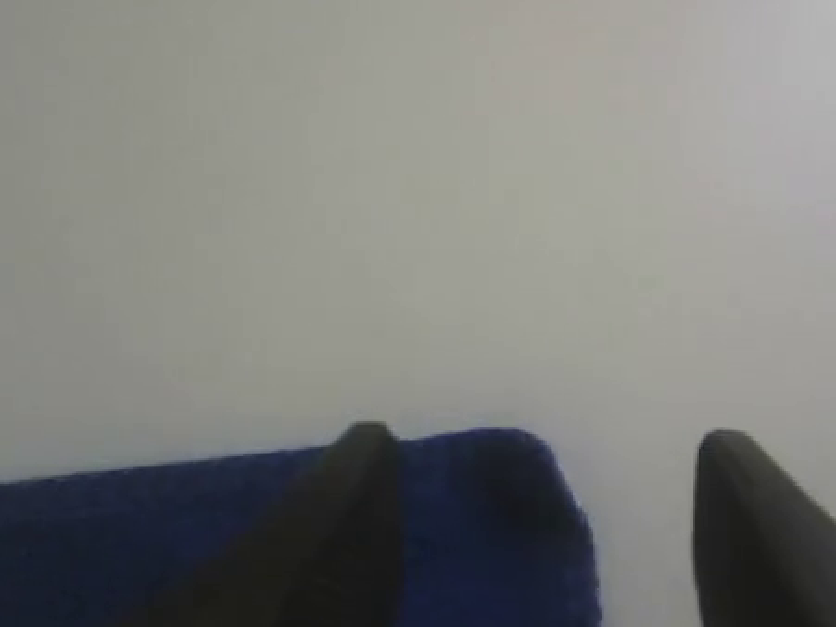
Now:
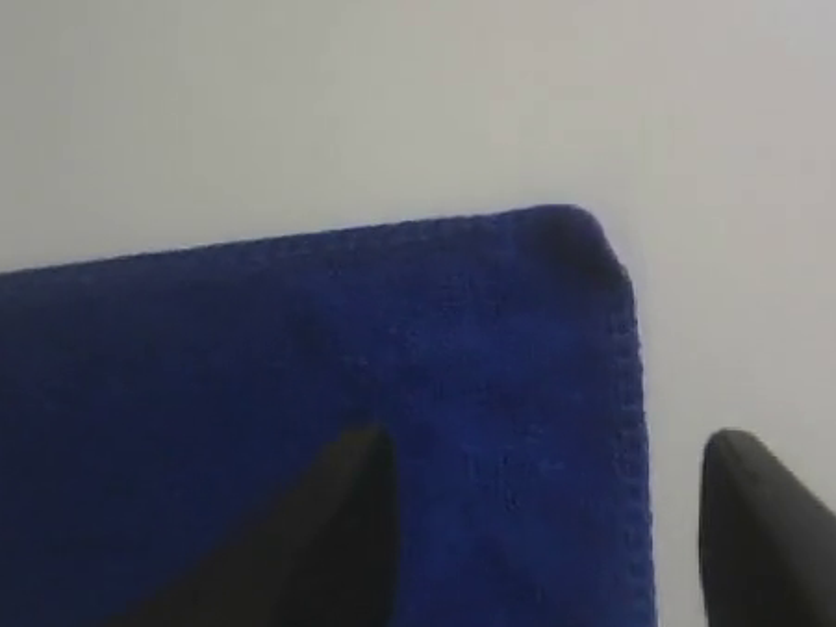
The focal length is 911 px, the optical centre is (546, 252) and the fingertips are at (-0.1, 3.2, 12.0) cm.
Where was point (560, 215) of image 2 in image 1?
[504, 442]
